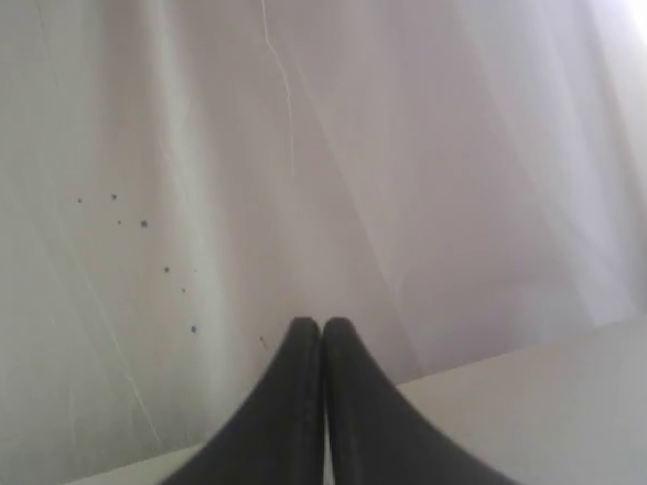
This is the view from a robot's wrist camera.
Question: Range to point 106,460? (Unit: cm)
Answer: Around 95.7 cm.

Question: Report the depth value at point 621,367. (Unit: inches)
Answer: It's about 24.3 in away.

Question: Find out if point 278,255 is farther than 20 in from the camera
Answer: Yes

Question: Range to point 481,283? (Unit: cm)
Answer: Close to 81.9 cm.

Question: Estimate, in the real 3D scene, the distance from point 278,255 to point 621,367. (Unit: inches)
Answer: Estimated: 18.5 in.

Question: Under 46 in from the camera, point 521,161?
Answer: Yes

